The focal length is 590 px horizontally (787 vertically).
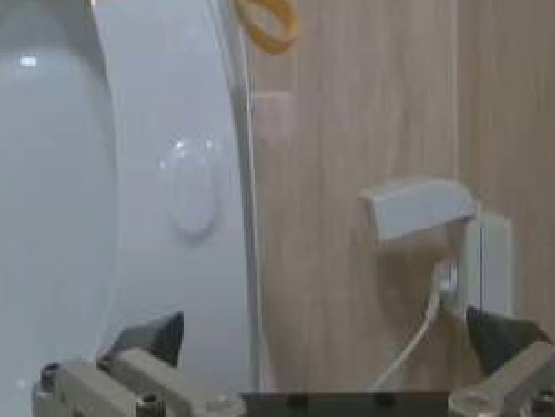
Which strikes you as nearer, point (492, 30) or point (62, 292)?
point (62, 292)

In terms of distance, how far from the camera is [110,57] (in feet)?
1.276

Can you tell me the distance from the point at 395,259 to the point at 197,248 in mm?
399

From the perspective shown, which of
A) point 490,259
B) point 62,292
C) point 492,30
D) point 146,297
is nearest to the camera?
point 146,297

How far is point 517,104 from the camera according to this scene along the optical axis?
0.624 metres

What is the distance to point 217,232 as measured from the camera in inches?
14.75

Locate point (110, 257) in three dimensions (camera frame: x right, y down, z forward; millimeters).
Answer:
(-128, 27, 464)

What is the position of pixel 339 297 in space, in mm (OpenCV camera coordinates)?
(75, 78, 707)

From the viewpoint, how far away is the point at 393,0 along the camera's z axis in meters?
0.718

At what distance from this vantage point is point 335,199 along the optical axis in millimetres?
690

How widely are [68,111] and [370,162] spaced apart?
0.357m

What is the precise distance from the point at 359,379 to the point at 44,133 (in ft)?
1.353

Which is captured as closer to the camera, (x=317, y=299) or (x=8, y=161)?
(x=8, y=161)

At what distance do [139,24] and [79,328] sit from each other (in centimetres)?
18.3

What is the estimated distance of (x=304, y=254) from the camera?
2.289 feet

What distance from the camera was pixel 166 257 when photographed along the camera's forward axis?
372 mm

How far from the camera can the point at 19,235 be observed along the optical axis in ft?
1.525

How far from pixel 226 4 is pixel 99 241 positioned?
0.558 feet

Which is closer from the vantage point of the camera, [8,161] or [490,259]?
[8,161]

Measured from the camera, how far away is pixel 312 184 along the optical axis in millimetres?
687

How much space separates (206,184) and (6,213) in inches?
7.35

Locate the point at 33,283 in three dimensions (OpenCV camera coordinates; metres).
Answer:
(-0.185, 0.041, 0.463)

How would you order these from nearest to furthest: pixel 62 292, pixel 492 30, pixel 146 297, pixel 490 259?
1. pixel 146 297
2. pixel 62 292
3. pixel 490 259
4. pixel 492 30
